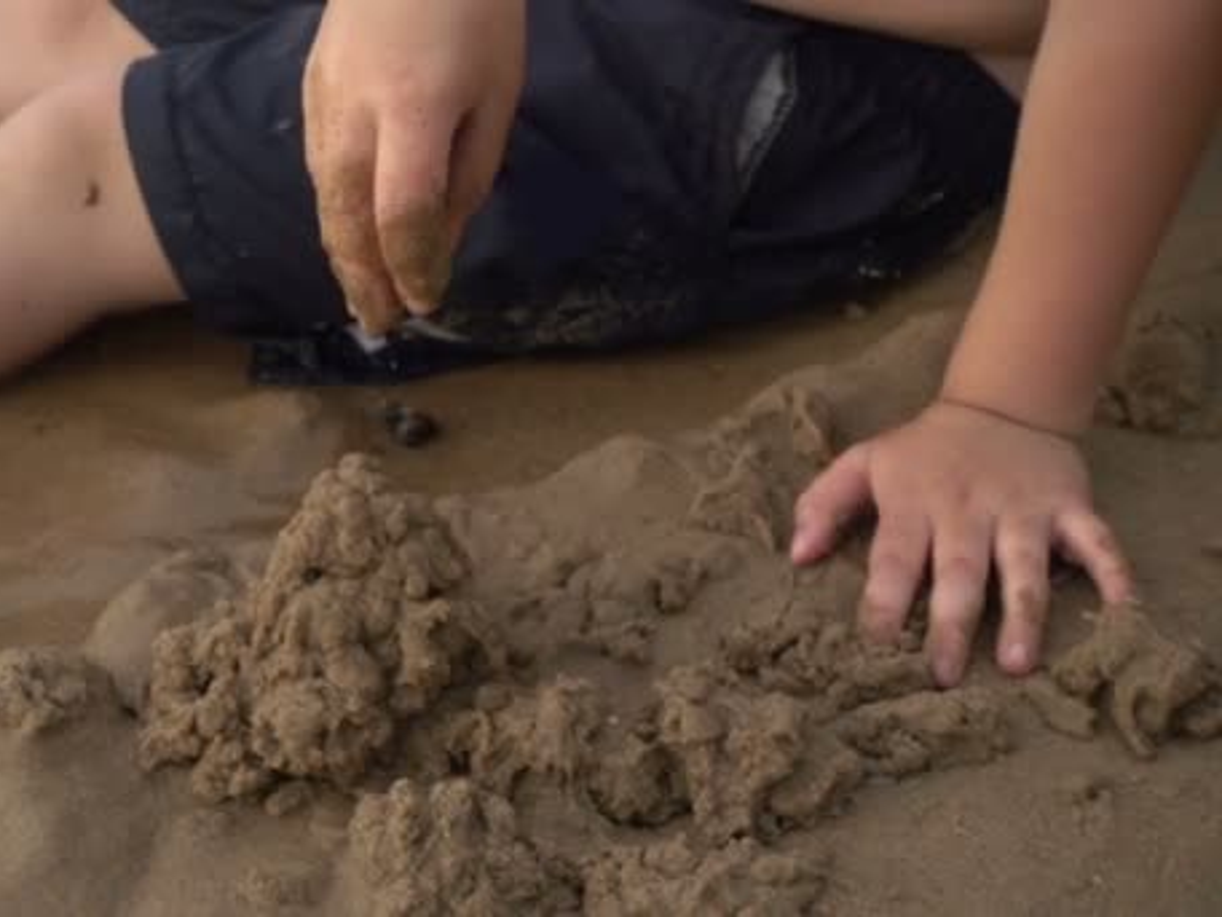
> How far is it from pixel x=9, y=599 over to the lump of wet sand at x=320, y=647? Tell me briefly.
~0.27 metres
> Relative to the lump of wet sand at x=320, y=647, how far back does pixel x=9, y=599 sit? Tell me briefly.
My estimate is 0.21 metres.
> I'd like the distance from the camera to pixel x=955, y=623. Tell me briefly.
1.29 metres or so.
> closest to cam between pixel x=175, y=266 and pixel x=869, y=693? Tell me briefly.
Pixel x=869, y=693 is nearer the lens.
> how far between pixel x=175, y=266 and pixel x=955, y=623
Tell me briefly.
Looks like 0.52 metres.
